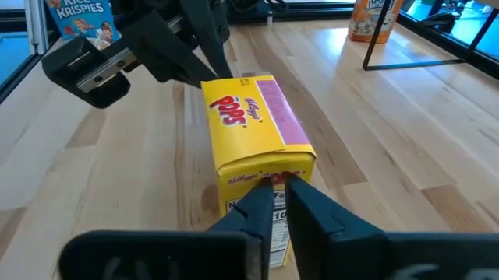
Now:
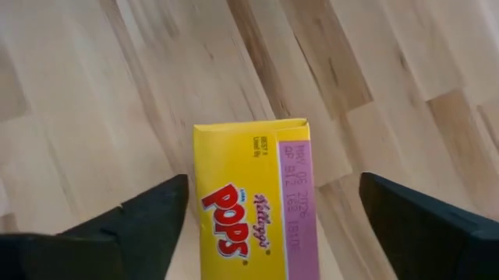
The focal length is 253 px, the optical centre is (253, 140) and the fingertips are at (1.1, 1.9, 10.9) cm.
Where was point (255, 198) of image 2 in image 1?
[245, 99]
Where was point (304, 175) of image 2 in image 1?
[276, 92]
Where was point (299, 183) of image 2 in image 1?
[273, 94]
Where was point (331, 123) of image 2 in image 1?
[329, 191]
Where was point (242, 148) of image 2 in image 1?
[235, 83]
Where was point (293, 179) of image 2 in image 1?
[269, 92]
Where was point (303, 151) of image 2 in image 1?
[272, 84]
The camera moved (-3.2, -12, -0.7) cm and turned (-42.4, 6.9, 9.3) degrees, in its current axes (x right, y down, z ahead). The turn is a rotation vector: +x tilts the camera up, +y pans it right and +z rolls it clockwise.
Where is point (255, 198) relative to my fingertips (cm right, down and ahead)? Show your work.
Match in image 1: (245, 99)
Lens distortion: small
Without the rotation = (245, 99) rotated by (42.4, -6.9, -9.3) degrees = (166, -175)
Parallax in y = -175 - 198 = -373 px
Pixels from centre = -175 - 140 = -315 px
Depth = (focal length * move down - pixels from centre * move ahead) / parallax = (253 * (-12) - (-315) * (-0.7)) / (-373) = (-3036 - 220.5) / (-373) = -3256.5 / (-373) = 8.7 cm
Right of the camera = (x - centre x) * depth / focal length = (255 - 253) * 8.7 / 253 = 0.1 cm
Down from the camera = (y - centre y) * depth / focal length = (198 - 140) * 8.7 / 253 = 2.0 cm
Offset = (right, down, depth) - fingertips = (0.1, 2.0, 8.7) - (1.1, 1.9, 10.9) = (-1.0, 0.1, -2.2) cm
Between the fingers? yes
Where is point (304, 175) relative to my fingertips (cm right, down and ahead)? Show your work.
Match in image 1: (276, 92)
Lens distortion: small
Without the rotation = (276, 92) rotated by (42.4, -6.9, -9.3) degrees = (213, -199)
Parallax in y = -199 - 175 = -374 px
Pixels from centre = -199 - 140 = -339 px
Depth = (focal length * move down - pixels from centre * move ahead) / parallax = (253 * (-12) - (-339) * (-0.7)) / (-374) = (-3036 - 237.3) / (-374) = -3273.3 / (-374) = 8.8 cm
Right of the camera = (x - centre x) * depth / focal length = (304 - 253) * 8.8 / 253 = 1.8 cm
Down from the camera = (y - centre y) * depth / focal length = (175 - 140) * 8.8 / 253 = 1.2 cm
Offset = (right, down, depth) - fingertips = (1.8, 1.2, 8.8) - (1.1, 1.9, 10.9) = (0.7, -0.7, -2.1) cm
Between the fingers? maybe
